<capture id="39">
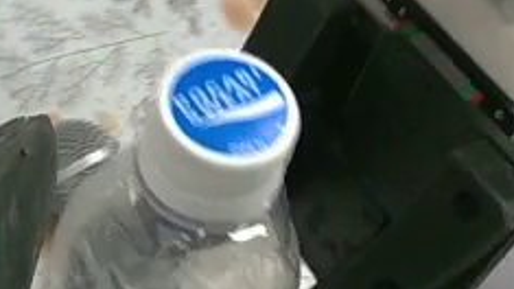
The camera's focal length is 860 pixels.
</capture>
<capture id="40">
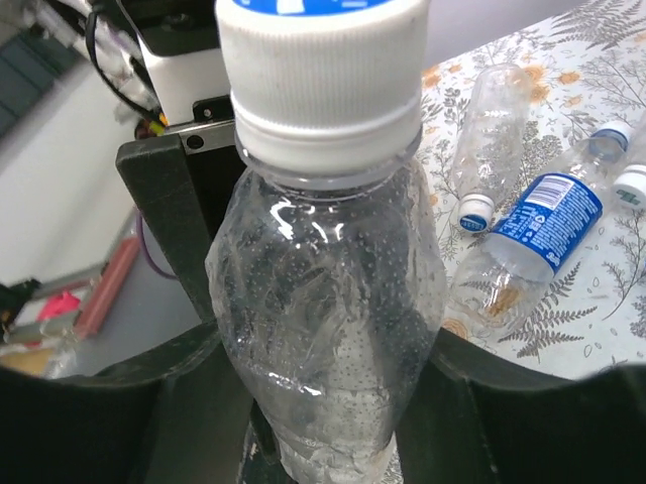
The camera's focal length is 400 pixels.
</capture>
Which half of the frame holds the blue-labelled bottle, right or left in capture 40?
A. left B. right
B

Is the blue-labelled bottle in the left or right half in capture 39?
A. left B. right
A

